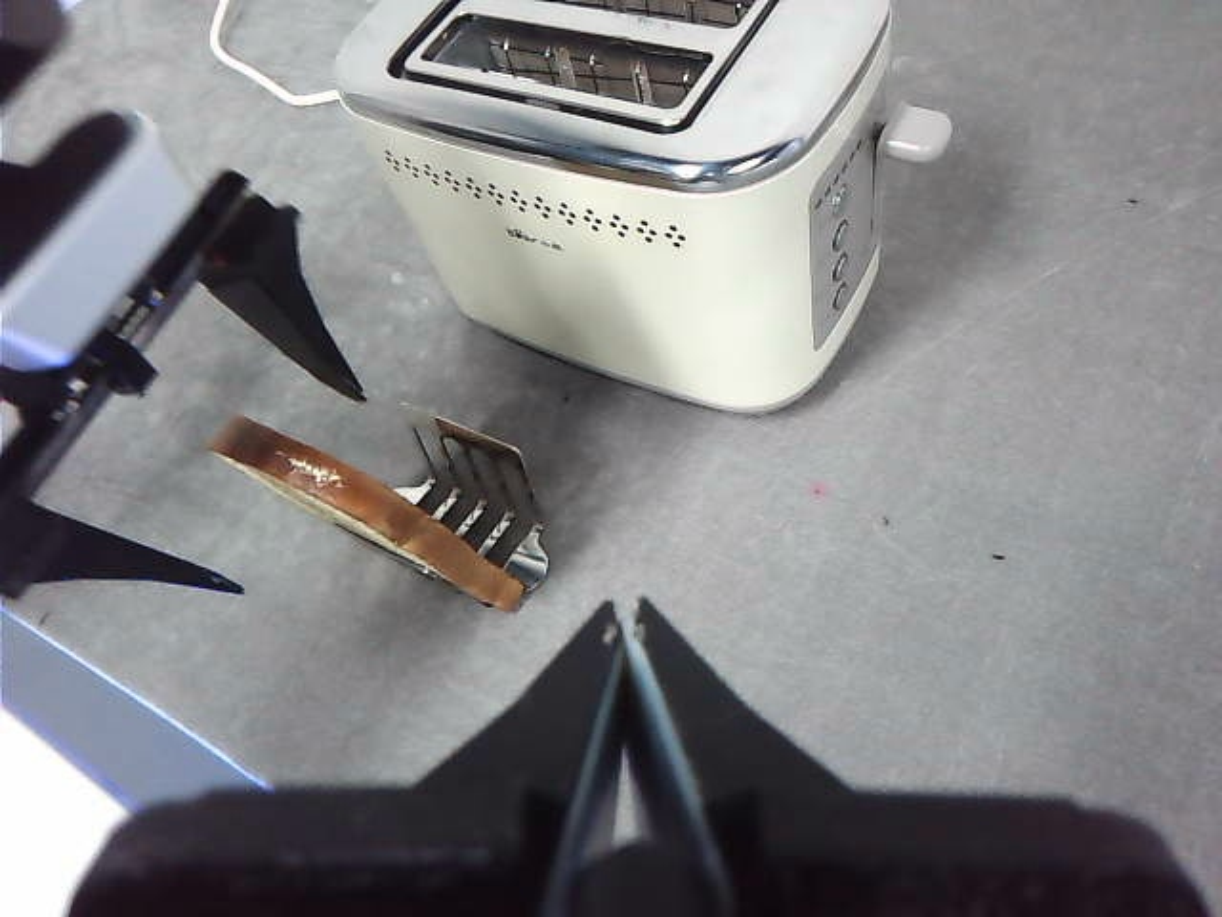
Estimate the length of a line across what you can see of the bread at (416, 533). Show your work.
Physical size ≈ 16.2 cm
Edges: (221, 429), (525, 591)
Apparent size = √((525 − 221)² + (591 − 429)²) = 344 px
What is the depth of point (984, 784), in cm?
36.3
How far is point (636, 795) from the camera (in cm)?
11.5
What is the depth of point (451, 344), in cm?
55.6
